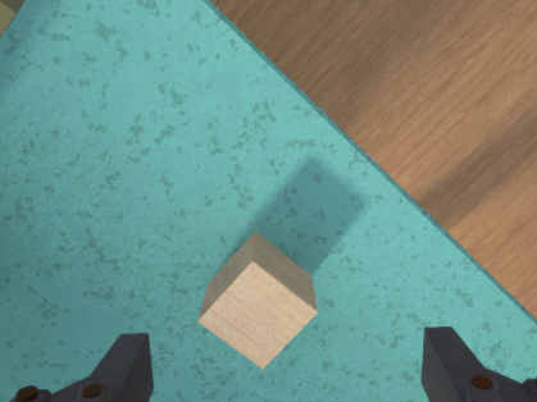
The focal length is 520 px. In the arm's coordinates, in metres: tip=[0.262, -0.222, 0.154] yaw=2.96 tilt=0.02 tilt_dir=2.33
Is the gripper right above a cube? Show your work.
Cube: at (259, 301)
Spot straight below the gripper: (280, 219)
Offset right in the picture ≈ -0.010 m
Offset up in the picture ≈ -0.026 m
Picture right, in the arm's axes = (cos(yaw), sin(yaw)) = (cos(2.96), sin(2.96)) = (-0.984, 0.181)
Picture up, in the arm's axes = (-sin(yaw), cos(yaw)) = (-0.181, -0.984)
Move = offset right × picture right + offset up × picture up = -0.010 × (-0.984, 0.181) + (-0.026) × (-0.181, -0.984) = (0.015, 0.024) m
Goal = tip + move = (0.262, -0.222) + (0.015, 0.024) = (0.277, -0.198) m
Length of the move = √(0.015² + 0.024²) = 0.028 m
Lined up (within 0.02 m)? 0.028 ≥ 0.02, so no
